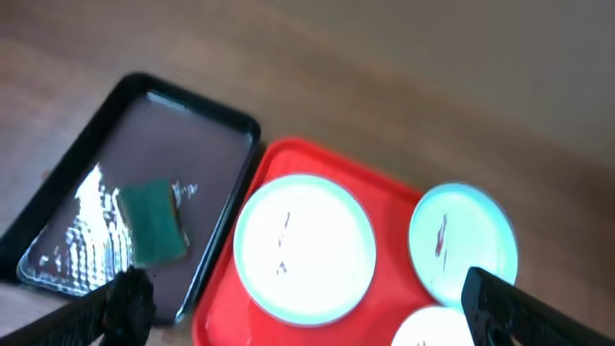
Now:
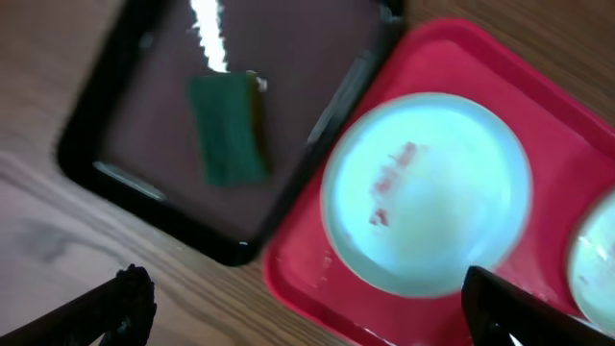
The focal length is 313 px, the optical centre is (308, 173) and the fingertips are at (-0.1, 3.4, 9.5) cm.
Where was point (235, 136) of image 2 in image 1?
[160, 221]
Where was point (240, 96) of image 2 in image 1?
[162, 193]
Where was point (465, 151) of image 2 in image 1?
[324, 209]
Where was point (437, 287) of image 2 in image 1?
[334, 313]
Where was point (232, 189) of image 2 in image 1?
[157, 267]
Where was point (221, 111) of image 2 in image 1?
[147, 205]
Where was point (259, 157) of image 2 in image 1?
[180, 233]
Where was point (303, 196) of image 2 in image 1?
[219, 264]
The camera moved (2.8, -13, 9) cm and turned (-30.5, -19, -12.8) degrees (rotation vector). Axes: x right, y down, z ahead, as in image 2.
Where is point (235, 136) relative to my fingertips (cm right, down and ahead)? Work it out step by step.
In image 1: (160, 221)
Lens distortion: small
Corrected for the turn = (160, 221) rotated by (30.5, 19, 12.8) degrees = (280, 28)
Parallax in y = 28 − 136 = -108 px
Pixels from centre = 28 − 173 = -145 px
Depth = (focal length × move down − pixels from centre × move ahead) ÷ parallax = (313 × (-13) − (-145) × 9) ÷ (-108) = (-4069 − (-1305)) ÷ (-108) = -2764 ÷ (-108) = 25.6 cm
Right of the camera = (x − centre x) × depth ÷ focal length = (235 − 308) × 25.6 ÷ 313 = -6.0 cm
Down from the camera = (y − centre y) × depth ÷ focal length = (136 − 173) × 25.6 ÷ 313 = -3.0 cm
Offset = (right, down, depth) − fingertips = (-6.0, -3.0, 25.6) − (-0.1, 3.4, 9.5) = (-5.9, -6.4, 16.1) cm
Would closing now pinch that exact spot? no
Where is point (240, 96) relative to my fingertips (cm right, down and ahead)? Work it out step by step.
In image 1: (162, 193)
Lens distortion: small
Corrected for the turn = (162, 193) rotated by (30.5, 19, 12.8) degrees = (284, -3)
Parallax in y = -3 − 96 = -99 px
Pixels from centre = -3 − 173 = -176 px
Depth = (focal length × move down − pixels from centre × move ahead) ÷ parallax = (313 × (-13) − (-176) × 9) ÷ (-99) = (-4069 − (-1584)) ÷ (-99) = -2485 ÷ (-99) = 25.1 cm
Right of the camera = (x − centre x) × depth ÷ focal length = (240 − 308) × 25.1 ÷ 313 = -5.5 cm
Down from the camera = (y − centre y) × depth ÷ focal length = (96 − 173) × 25.1 ÷ 313 = -6.2 cm
Offset = (right, down, depth) − fingertips = (-5.5, -6.2, 25.1) − (-0.1, 3.4, 9.5) = (-5.4, -9.6, 15.6) cm
Would closing now pinch that exact spot? no
